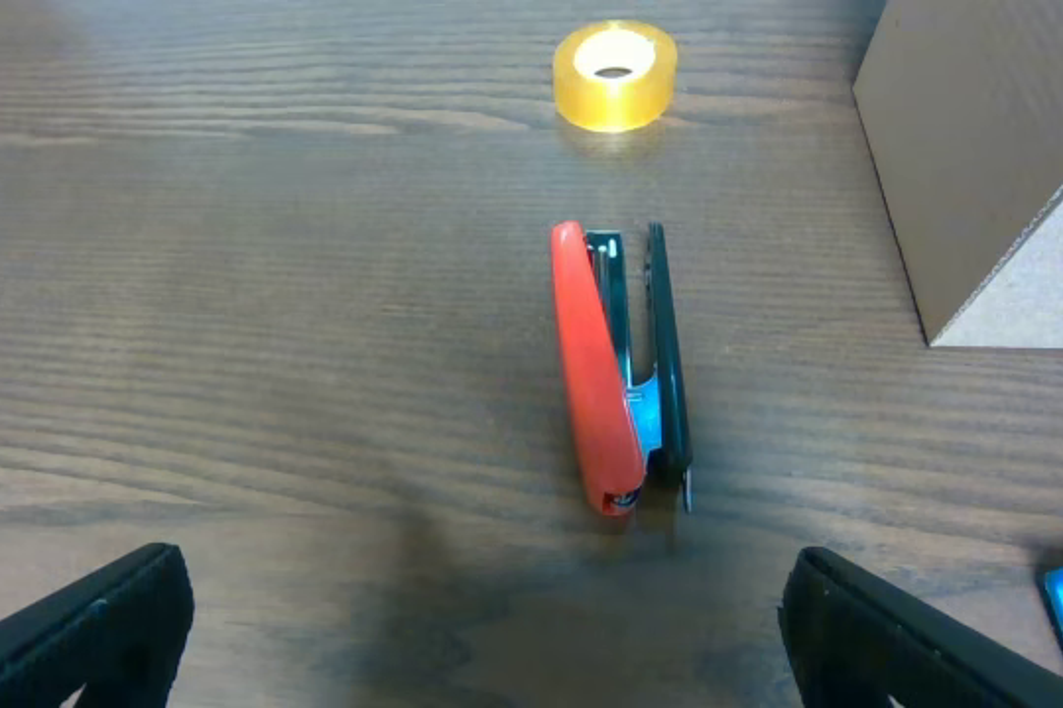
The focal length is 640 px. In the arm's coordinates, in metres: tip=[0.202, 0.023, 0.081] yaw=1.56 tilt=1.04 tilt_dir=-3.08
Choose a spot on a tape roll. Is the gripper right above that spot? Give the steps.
Tape roll: at (619, 56)
Spot straight below the gripper: (517, 664)
Gap right in the picture ≈ 0.050 m
Gap up in the picture ≈ 0.236 m
Picture right, in the arm's axes = (cos(yaw), sin(yaw)) = (cos(1.56), sin(1.56)) = (0.011, 1.000)
Picture up, in the arm's axes = (-sin(yaw), cos(yaw)) = (-1.000, 0.011)
Move = gap right * picture right + gap up * picture up = 0.050 * (0.011, 1.000) + 0.236 * (-1.000, 0.011) = (-0.235, 0.053) m
New position = tip + move = (0.202, 0.023) + (-0.235, 0.053) = (-0.033, 0.076) m
Length of the move = sqrt((-0.235)^2 + 0.053^2) = 0.241 m
Lined up (within 0.02 m)? 0.241 >= 0.02, so no
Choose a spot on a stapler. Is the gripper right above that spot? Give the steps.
Stapler: at (630, 435)
Spot straight below the gripper: (517, 664)
Gap right in the picture ≈ 0.034 m
Gap up in the picture ≈ 0.054 m
Picture right, in the arm's axes = (cos(yaw), sin(yaw)) = (cos(1.56), sin(1.56)) = (0.011, 1.000)
Picture up, in the arm's axes = (-sin(yaw), cos(yaw)) = (-1.000, 0.011)
Move = gap right * picture right + gap up * picture up = 0.034 * (0.011, 1.000) + 0.054 * (-1.000, 0.011) = (-0.054, 0.035) m
New position = tip + move = (0.202, 0.023) + (-0.054, 0.035) = (0.148, 0.058) m
Length of the move = sqrt((-0.054)^2 + 0.035^2) = 0.064 m
Lined up (within 0.02 m)? 0.064 >= 0.02, so no
